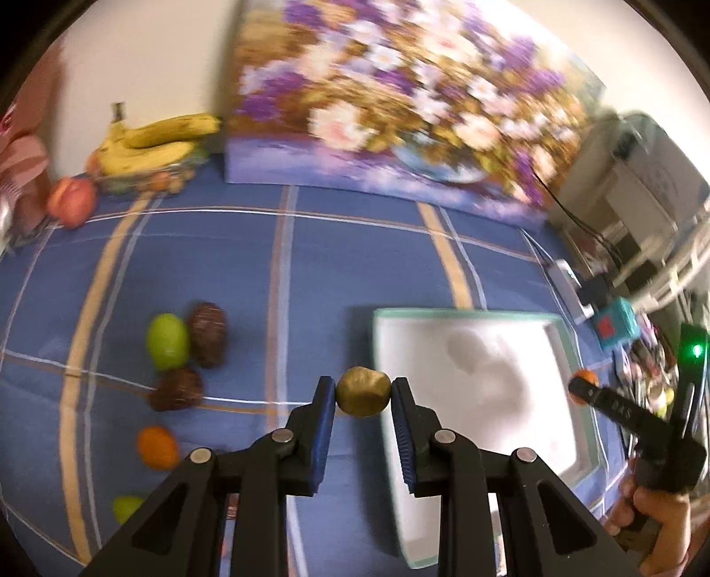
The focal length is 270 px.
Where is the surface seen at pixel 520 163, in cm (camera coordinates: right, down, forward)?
(27.8, -25.6, 35.8)

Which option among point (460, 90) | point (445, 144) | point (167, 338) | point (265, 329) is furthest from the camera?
point (445, 144)

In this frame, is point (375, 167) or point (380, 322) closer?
point (380, 322)

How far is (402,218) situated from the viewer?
1.213 feet

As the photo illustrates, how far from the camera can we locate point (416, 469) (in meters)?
0.065

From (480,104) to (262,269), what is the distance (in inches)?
14.97

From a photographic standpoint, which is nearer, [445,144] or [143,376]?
[143,376]

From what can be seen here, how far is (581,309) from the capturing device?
366 mm

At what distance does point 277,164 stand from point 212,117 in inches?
4.90

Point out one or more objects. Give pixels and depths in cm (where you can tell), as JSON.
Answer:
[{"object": "small brownish-yellow fruit", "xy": [363, 391], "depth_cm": 11.7}, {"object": "cloth", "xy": [192, 449]}]

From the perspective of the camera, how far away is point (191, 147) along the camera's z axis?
277 mm

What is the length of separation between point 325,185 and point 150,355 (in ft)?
1.036

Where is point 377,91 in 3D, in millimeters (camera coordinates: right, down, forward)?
(23, -287, 267)

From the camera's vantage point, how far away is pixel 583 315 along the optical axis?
0.366 m

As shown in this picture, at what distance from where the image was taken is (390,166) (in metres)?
0.356

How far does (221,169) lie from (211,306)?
27.0 centimetres

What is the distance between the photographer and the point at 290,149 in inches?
12.39

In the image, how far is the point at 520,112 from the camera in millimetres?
286
